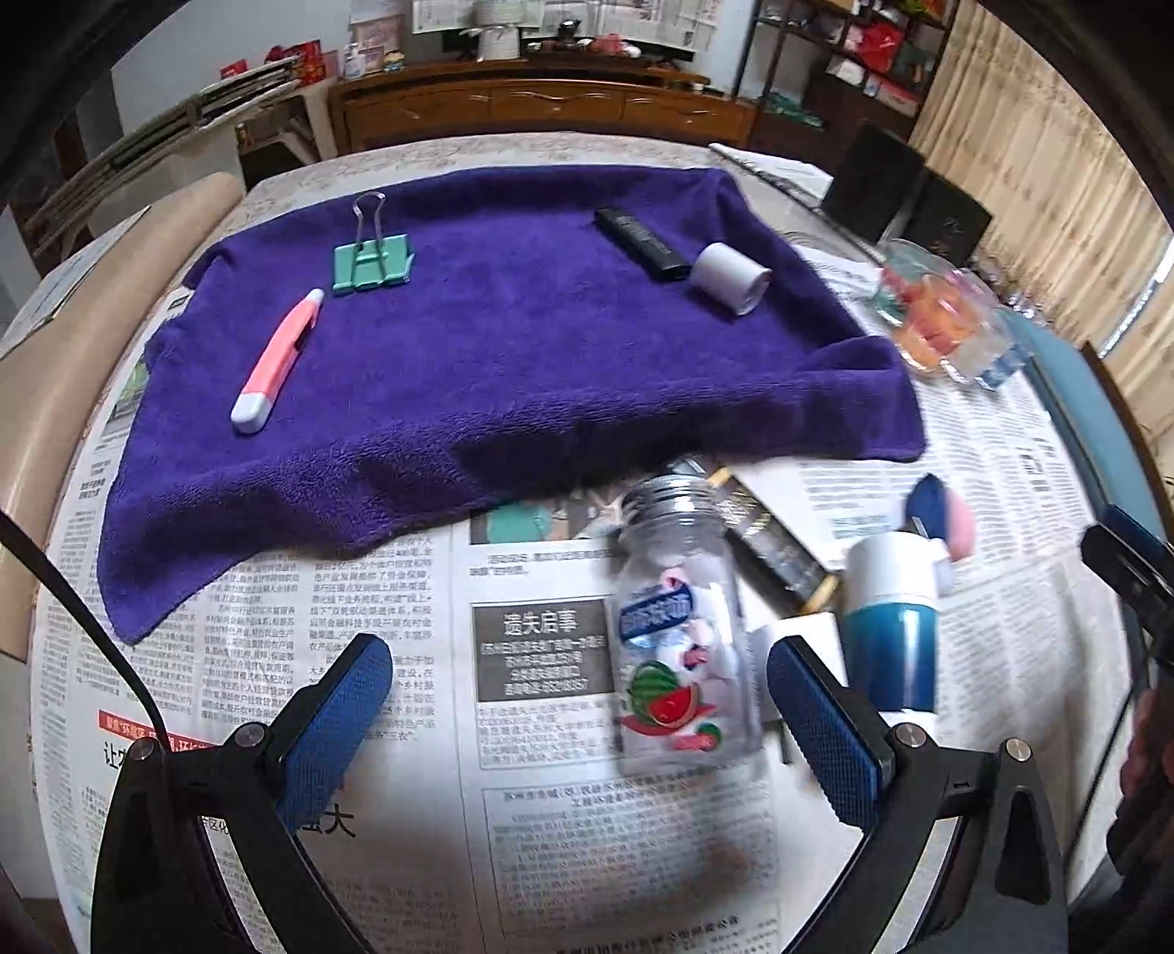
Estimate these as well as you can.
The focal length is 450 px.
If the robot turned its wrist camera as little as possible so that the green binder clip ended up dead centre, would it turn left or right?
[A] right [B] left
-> B
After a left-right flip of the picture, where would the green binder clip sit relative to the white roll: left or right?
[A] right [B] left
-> A
